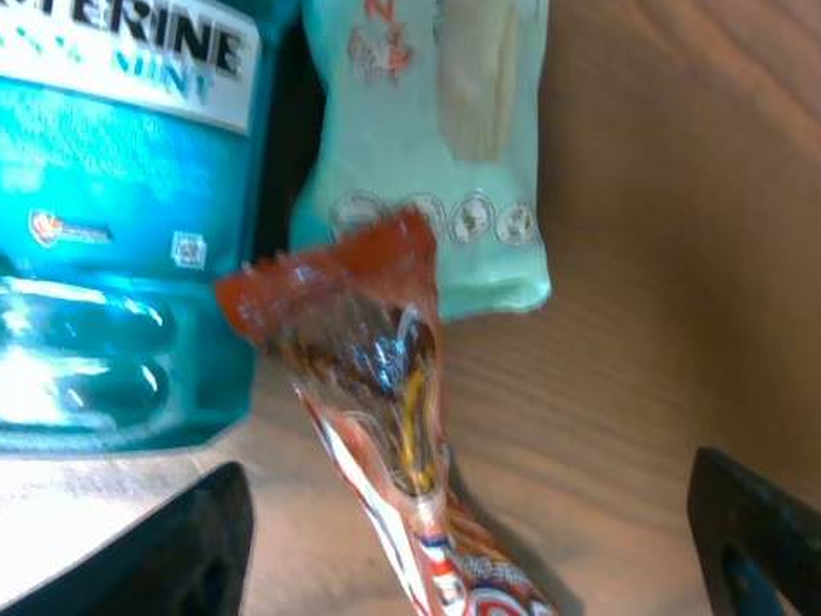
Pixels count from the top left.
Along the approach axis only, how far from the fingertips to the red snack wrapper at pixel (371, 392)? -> about 3.1 centimeters
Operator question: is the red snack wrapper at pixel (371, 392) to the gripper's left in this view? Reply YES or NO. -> YES
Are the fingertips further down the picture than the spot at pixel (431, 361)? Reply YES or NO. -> YES
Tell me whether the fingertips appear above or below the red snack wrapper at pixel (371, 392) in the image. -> below
